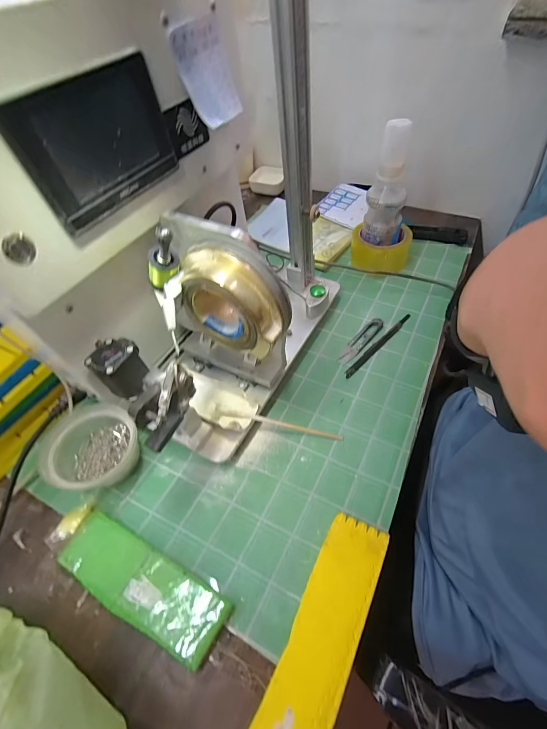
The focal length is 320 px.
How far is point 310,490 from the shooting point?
13.68 inches

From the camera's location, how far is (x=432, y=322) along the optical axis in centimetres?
48.2

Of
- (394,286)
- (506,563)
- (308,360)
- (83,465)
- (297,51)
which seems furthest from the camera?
(394,286)

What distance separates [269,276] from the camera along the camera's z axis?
0.981ft

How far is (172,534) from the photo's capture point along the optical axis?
33.8 centimetres

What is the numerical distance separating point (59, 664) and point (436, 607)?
0.367 m

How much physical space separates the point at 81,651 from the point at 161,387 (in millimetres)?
247

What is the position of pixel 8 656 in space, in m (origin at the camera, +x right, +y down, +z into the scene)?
(-0.197, 0.223, 0.241)

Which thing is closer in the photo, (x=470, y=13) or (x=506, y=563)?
(x=506, y=563)

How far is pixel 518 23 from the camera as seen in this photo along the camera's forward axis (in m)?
0.421

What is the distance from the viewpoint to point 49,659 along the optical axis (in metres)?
0.246

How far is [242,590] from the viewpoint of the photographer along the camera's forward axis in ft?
0.967

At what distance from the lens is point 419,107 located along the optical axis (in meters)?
0.593

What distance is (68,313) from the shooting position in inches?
13.70

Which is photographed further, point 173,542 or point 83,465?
point 83,465

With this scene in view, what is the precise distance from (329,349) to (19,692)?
44.5cm

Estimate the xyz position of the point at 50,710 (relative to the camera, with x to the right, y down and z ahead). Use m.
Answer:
(-0.152, 0.242, 0.216)

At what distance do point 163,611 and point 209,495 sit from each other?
0.368 ft

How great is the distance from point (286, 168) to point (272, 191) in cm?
40.0

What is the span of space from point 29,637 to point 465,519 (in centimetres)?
42.6

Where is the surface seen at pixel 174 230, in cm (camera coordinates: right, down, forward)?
(-9.4, -12.8, 33.7)

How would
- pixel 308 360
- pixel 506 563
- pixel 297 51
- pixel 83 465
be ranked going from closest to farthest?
pixel 506 563
pixel 297 51
pixel 83 465
pixel 308 360

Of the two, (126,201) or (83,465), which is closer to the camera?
(126,201)
